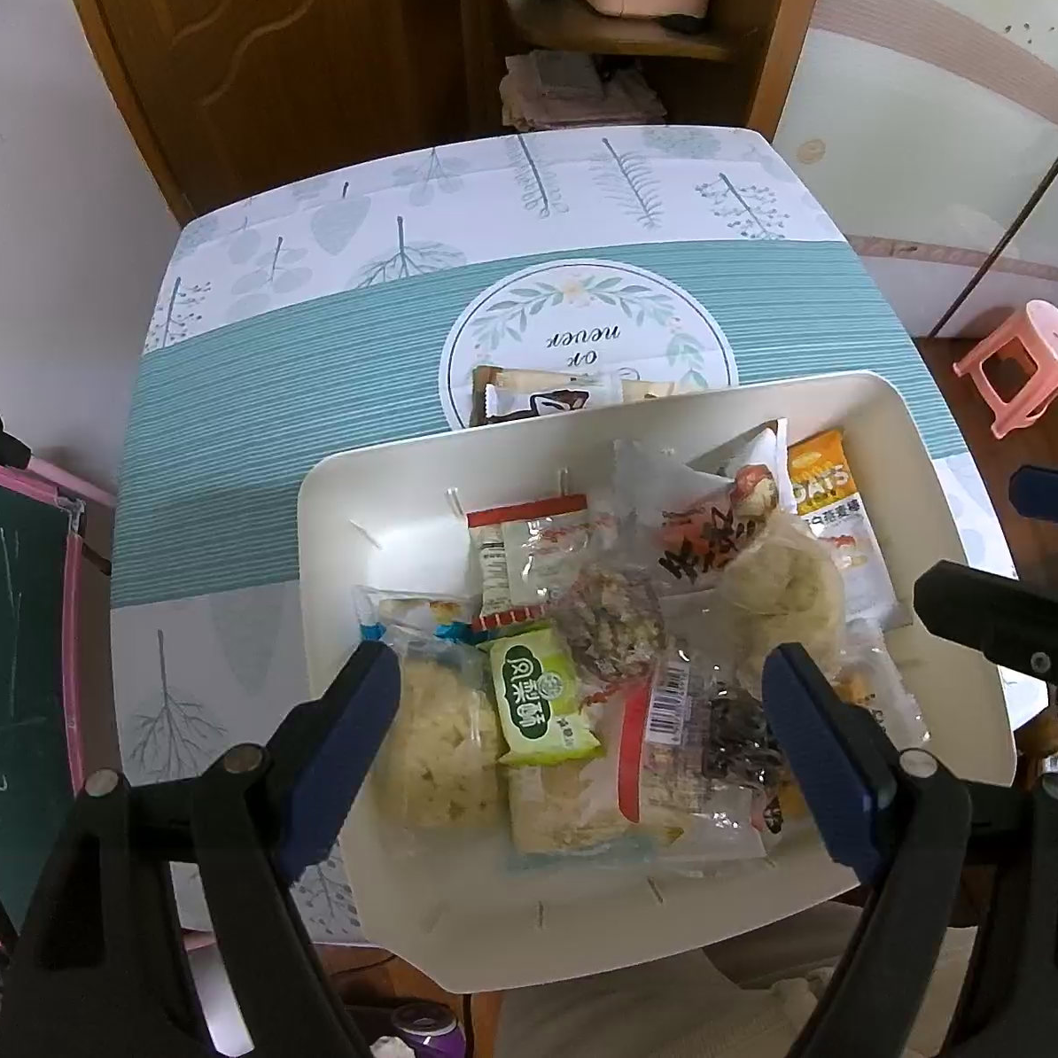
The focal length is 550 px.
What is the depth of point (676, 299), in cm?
38.6
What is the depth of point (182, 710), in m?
0.263
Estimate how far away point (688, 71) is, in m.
0.688
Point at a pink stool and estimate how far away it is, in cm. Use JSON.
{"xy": [1018, 336], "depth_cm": 98.4}
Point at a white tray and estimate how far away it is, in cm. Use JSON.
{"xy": [481, 923], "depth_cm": 21.9}
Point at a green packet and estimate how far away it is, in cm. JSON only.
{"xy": [535, 680], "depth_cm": 24.6}
